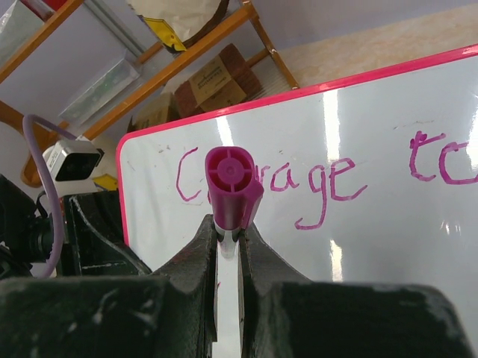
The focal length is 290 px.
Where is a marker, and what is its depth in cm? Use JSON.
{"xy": [236, 192], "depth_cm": 7.4}
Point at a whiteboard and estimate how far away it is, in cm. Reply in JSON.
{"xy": [367, 160], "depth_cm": 17.5}
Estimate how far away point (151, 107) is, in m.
0.598
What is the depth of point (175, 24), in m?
0.400
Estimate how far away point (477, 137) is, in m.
0.146
